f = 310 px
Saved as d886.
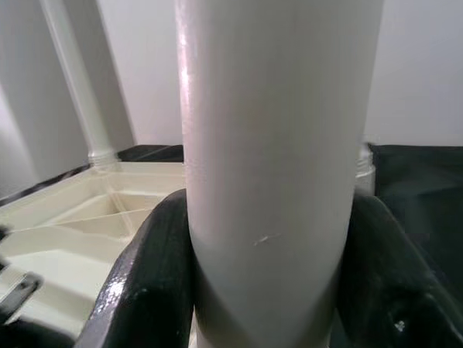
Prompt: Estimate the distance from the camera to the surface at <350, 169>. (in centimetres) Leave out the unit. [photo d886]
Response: 6.1

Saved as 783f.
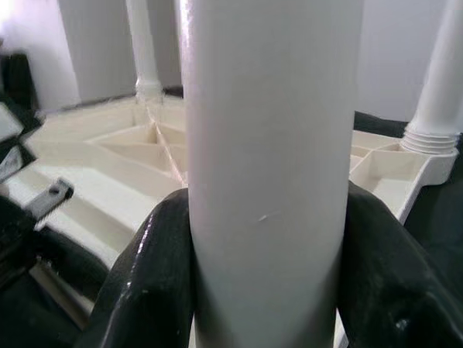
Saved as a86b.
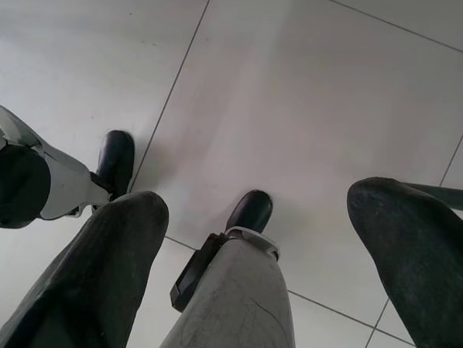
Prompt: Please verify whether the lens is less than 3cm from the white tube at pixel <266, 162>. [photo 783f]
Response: Nope

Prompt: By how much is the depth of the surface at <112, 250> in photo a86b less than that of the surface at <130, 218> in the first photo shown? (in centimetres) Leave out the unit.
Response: 32.9

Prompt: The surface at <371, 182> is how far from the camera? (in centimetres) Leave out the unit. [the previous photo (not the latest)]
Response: 33.0

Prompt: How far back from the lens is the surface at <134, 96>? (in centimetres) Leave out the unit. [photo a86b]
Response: 62.8

